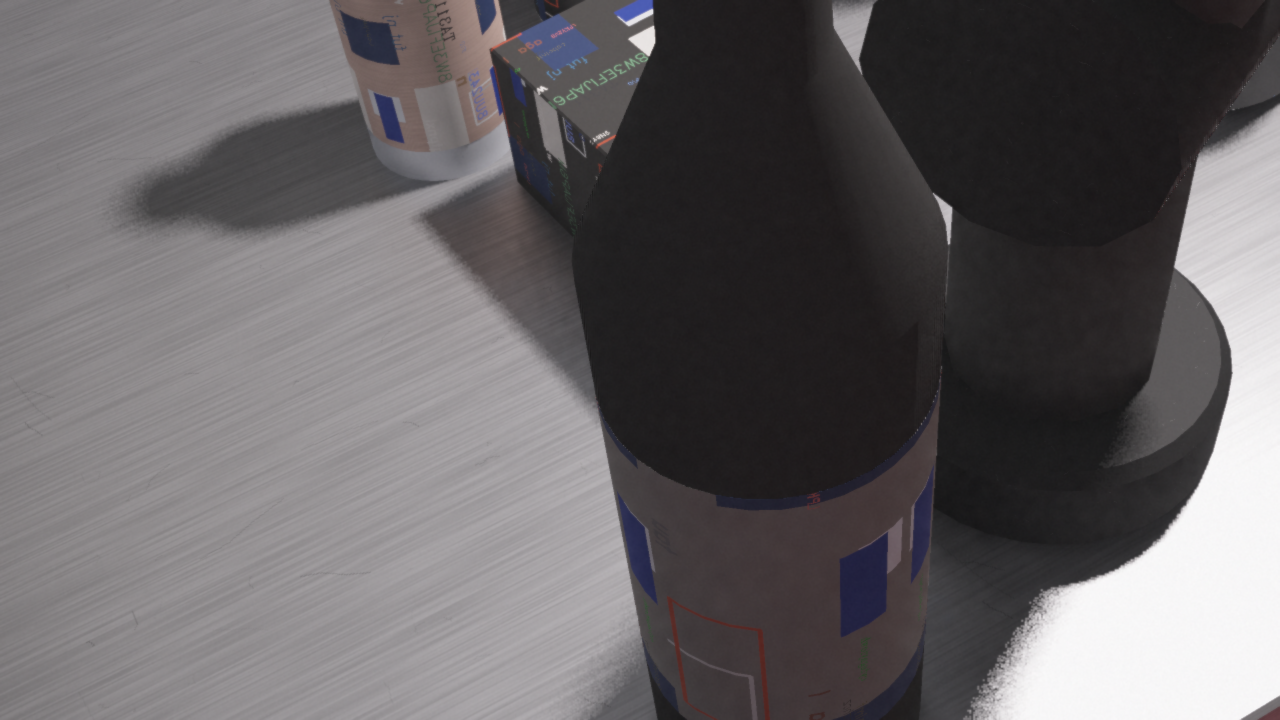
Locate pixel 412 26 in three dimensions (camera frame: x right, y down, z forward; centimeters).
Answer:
(-8.0, -11.8, 57.4)

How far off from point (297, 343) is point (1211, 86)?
1.095ft

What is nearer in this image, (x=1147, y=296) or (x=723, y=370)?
(x=723, y=370)

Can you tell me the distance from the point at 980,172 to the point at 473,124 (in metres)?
0.260

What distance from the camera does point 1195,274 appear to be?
559 mm

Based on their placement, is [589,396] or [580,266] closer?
[580,266]

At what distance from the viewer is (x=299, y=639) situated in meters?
0.499

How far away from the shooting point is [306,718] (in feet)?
1.577

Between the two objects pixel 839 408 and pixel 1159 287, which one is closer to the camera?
pixel 839 408

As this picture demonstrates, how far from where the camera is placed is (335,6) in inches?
22.92

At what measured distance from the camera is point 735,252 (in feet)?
0.963

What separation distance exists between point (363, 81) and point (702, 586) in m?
0.307

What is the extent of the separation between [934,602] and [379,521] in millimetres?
178

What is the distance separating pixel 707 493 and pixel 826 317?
2.10 inches

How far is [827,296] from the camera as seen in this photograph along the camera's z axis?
0.299 metres

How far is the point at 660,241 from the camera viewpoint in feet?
0.981

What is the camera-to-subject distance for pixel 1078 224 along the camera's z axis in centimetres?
39.6

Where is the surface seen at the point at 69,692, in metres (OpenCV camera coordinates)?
(-0.174, 0.101, 0.495)

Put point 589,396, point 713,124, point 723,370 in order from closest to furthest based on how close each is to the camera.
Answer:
1. point 713,124
2. point 723,370
3. point 589,396

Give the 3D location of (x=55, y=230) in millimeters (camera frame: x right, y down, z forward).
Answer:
(-227, -50, 633)

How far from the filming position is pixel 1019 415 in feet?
1.586

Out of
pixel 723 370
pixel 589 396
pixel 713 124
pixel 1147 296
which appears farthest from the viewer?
pixel 589 396
